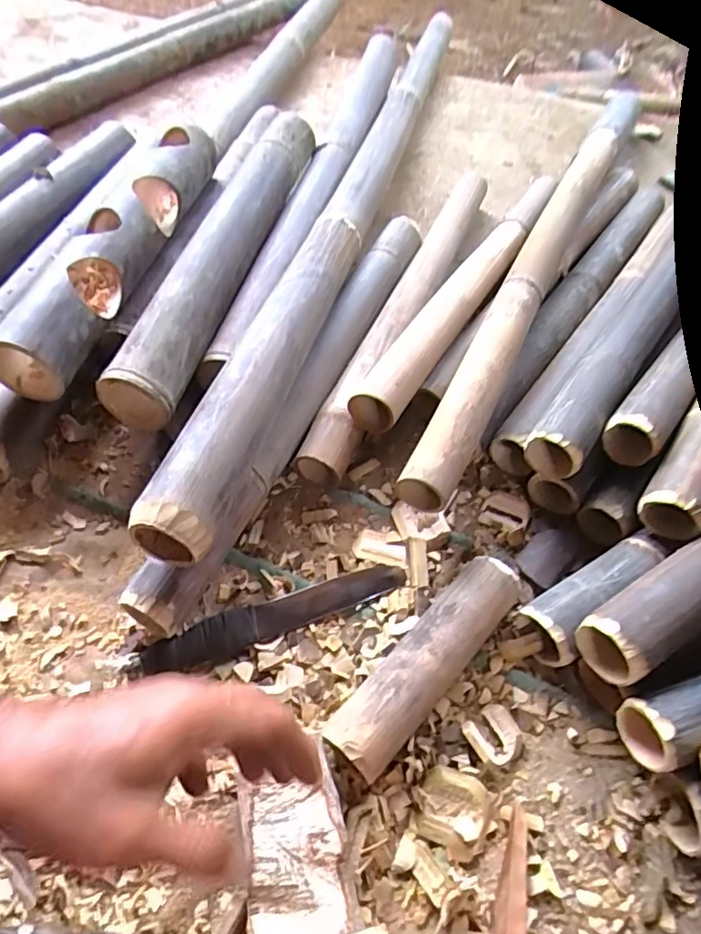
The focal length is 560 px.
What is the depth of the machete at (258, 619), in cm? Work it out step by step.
Opposite edges: (141, 672), (395, 568)
True size ≈ 26.3 cm
Apparent size = sqrt((395 - 141)^2 + (672 - 568)^2) = 274 px
Distance = focal length * true size / apparent size = 560 * 26.3 / 274 = 53.8 cm
